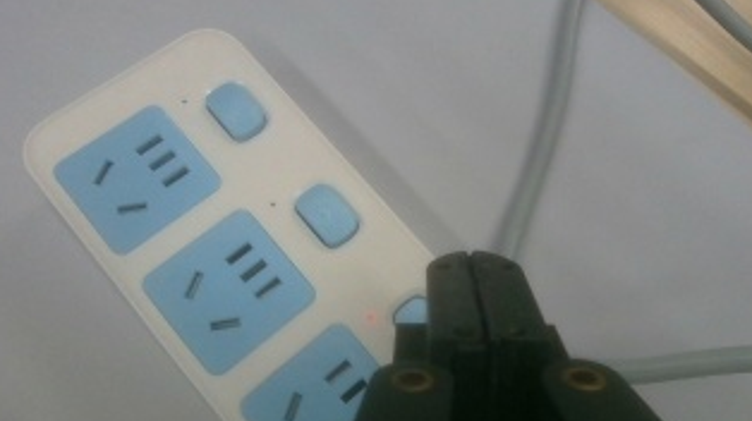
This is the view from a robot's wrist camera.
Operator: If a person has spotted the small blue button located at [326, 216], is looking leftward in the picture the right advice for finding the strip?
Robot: Yes.
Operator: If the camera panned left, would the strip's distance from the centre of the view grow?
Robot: No.
